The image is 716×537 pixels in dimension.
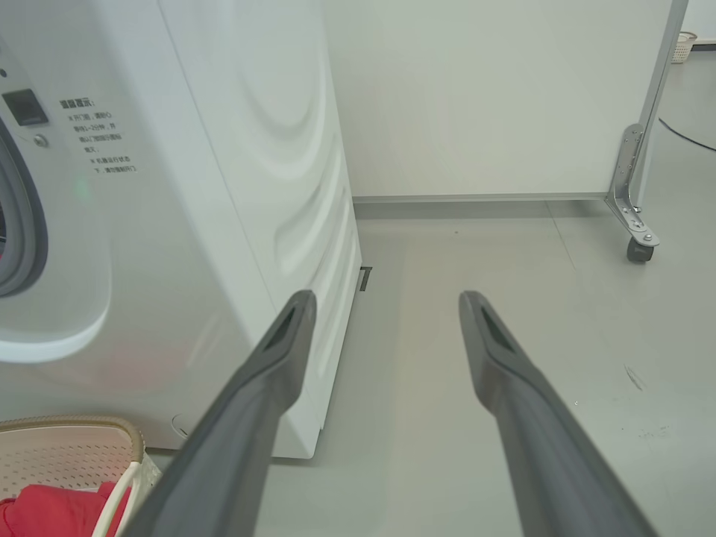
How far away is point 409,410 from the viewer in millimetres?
537

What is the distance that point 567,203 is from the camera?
943mm

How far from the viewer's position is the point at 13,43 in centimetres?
20.0

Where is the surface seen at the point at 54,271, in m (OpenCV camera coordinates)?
(-0.268, 0.003, 0.326)

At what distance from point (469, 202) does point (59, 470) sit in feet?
3.193

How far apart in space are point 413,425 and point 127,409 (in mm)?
369

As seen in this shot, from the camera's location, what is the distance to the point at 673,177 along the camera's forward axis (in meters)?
1.001

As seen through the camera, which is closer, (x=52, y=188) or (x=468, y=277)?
(x=52, y=188)

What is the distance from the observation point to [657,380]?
1.676 ft

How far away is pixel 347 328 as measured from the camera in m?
0.695

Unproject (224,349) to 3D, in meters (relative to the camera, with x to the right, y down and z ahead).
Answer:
(-0.122, 0.073, 0.331)

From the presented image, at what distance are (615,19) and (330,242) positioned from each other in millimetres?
630

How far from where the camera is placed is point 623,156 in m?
0.767

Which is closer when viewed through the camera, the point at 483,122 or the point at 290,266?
the point at 290,266

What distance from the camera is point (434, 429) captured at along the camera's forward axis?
1.655ft

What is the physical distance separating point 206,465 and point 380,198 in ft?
2.933

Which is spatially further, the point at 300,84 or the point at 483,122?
the point at 483,122

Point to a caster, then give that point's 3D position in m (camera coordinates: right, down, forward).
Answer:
(633,245), at (0.552, -0.047, 0.719)
